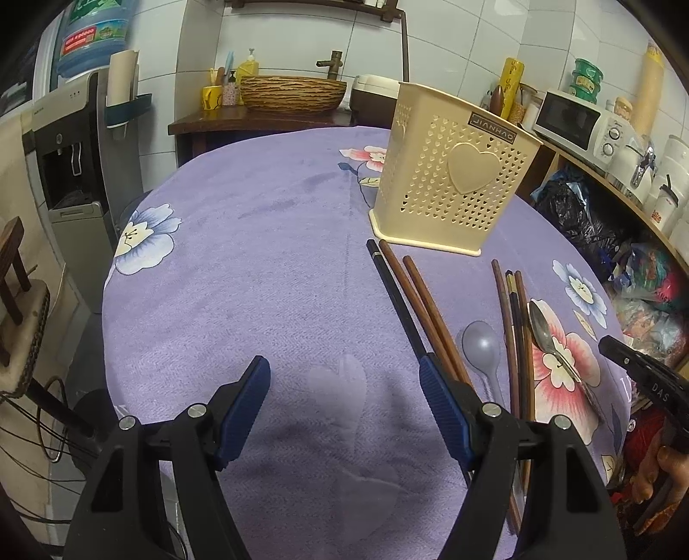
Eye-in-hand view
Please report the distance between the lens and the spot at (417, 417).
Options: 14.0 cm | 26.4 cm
14.0 cm
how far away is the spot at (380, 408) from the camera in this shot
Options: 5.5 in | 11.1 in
5.5 in
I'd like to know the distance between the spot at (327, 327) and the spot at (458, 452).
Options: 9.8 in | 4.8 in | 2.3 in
4.8 in
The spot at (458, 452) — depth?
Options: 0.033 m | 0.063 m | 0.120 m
0.063 m
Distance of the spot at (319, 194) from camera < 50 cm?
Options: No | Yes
Yes
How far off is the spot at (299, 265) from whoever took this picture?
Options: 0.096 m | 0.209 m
0.209 m
